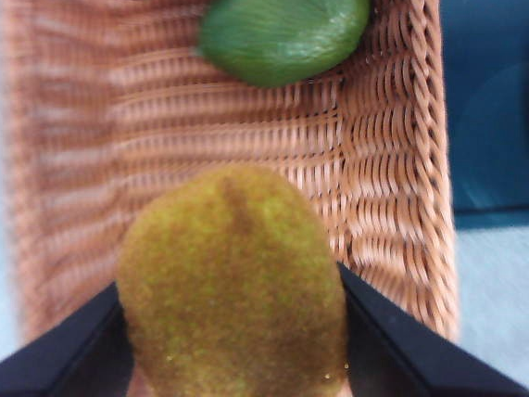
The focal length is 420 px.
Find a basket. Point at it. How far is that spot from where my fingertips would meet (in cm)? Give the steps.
Where the fingertips would meet: at (243, 276), depth ≈ 12.3 cm
Basket: at (116, 114), depth ≈ 24.7 cm
Ahead = object depth - fingertip depth = 24.7 - 12.3 = 12.4 cm
Right of the fingertips ≈ -7.3 cm
Down from the fingertips ≈ -6.5 cm
Total distance = √(ahead² + right² + down²) = √(12.4² + (-7.3)² + (-6.5)²) = 15.8 cm
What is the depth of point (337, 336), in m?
0.091
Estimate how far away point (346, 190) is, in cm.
23.4
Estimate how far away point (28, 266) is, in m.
0.200
